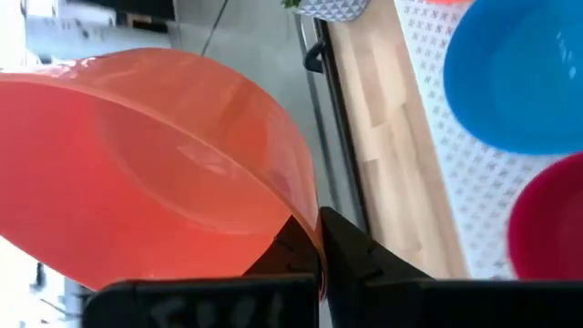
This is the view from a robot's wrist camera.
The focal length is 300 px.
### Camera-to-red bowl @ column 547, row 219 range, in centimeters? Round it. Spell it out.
Nineteen centimetres.

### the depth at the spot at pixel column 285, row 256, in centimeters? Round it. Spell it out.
Seven centimetres.

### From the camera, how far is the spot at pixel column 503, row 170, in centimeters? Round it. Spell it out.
Twenty-four centimetres.

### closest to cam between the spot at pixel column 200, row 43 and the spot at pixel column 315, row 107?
The spot at pixel column 315, row 107.

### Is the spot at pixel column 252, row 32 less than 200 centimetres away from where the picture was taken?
No.

